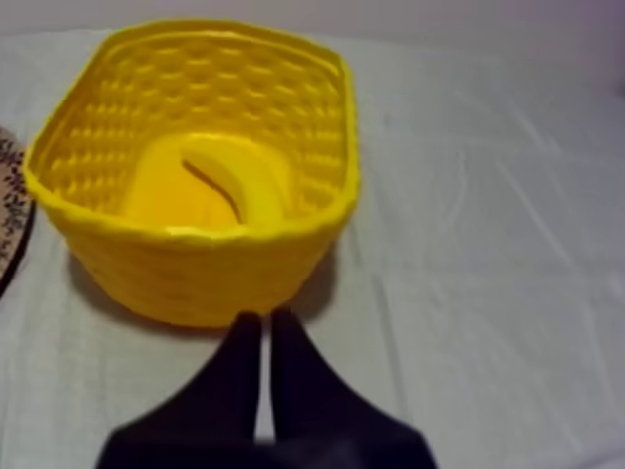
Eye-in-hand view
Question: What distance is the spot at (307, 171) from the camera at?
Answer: about 367 mm

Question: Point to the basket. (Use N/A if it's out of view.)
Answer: (190, 268)

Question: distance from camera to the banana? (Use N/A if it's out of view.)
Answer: about 377 mm

